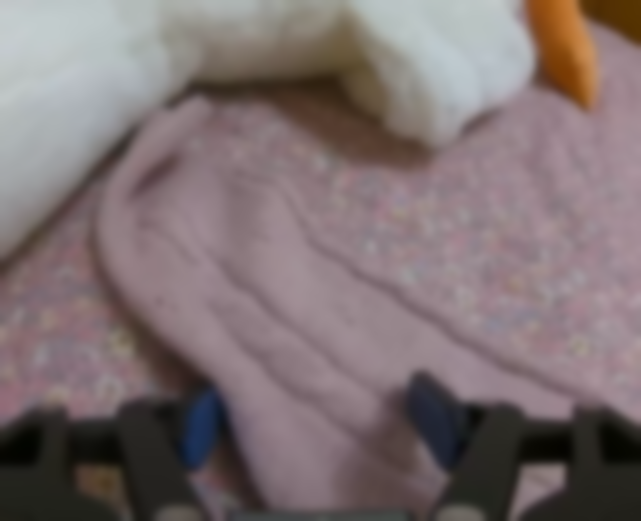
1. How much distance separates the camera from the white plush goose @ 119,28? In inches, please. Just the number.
7.5
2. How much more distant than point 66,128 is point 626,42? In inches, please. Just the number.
32.4
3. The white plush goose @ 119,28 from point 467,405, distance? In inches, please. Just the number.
8.2
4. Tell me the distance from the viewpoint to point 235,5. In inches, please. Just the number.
9.0
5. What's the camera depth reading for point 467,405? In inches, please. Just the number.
4.3
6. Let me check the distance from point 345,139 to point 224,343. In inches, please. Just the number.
6.9
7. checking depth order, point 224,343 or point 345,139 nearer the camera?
point 224,343
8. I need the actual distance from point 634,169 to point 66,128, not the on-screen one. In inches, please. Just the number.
16.9
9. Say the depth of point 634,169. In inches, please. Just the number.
14.1
